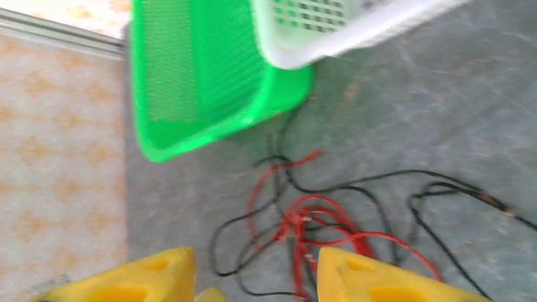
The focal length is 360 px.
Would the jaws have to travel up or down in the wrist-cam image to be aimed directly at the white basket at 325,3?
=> Up
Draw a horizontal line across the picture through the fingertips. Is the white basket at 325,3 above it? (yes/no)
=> Yes
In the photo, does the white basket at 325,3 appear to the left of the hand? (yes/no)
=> No
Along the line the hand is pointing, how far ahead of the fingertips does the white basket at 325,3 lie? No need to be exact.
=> 11 inches
